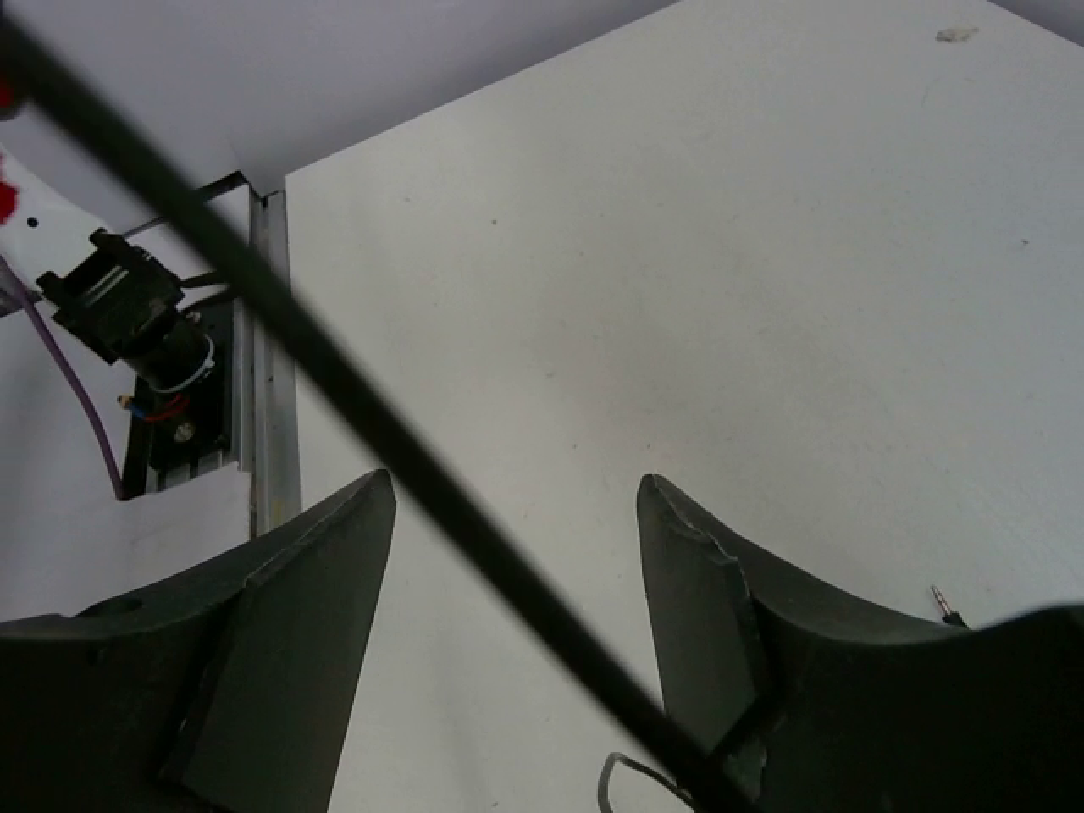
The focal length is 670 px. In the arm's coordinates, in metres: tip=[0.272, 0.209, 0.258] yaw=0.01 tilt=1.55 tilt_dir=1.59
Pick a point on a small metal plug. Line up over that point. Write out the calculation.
Small metal plug: pixel (944, 607)
Going straight down, the gripper lands at: (646, 735)
Offset right in the image ≈ 0.154 m
Offset up in the image ≈ 0.049 m
Image right, in the arm's axes = (cos(yaw), sin(yaw)) = (cos(0.01), sin(0.01)) = (1.000, 0.010)
Image up, in the arm's axes = (-sin(yaw), cos(yaw)) = (-0.010, 1.000)
Move = offset right × image right + offset up × image up = 0.154 × (1.000, 0.010) + 0.049 × (-0.010, 1.000) = (0.154, 0.051) m
New position = tip + move = (0.272, 0.209) + (0.154, 0.051) = (0.426, 0.260) m
Length of the move = √(0.154² + 0.051²) = 0.162 m
Lined up to begin with (within 0.02 m)? 0.162 ≥ 0.02, so no
